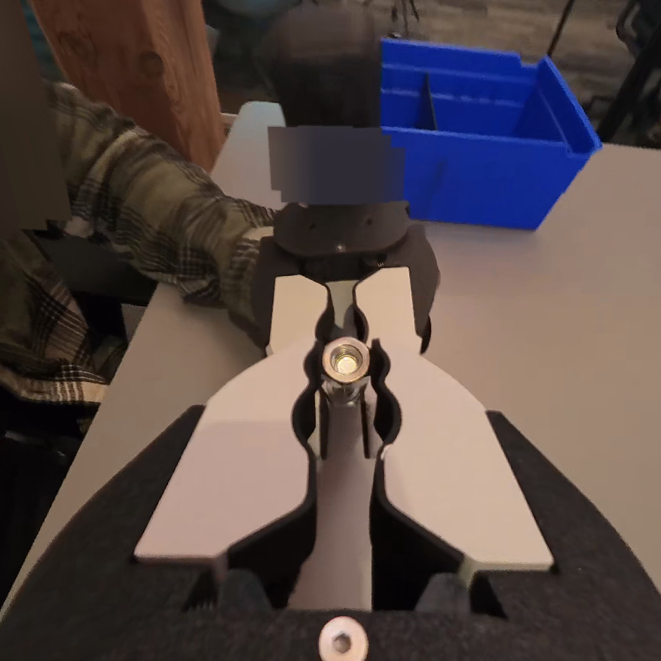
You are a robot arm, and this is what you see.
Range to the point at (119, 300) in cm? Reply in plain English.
Somewhere near 43.9 cm.
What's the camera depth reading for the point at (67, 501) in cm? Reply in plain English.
The point at (67, 501) sits about 26.0 cm away.
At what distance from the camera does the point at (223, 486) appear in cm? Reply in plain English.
7.2 cm.
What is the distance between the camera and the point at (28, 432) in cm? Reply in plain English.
It's about 33.7 cm away.
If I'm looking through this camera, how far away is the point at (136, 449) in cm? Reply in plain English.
The camera is 28.5 cm from the point at (136, 449).
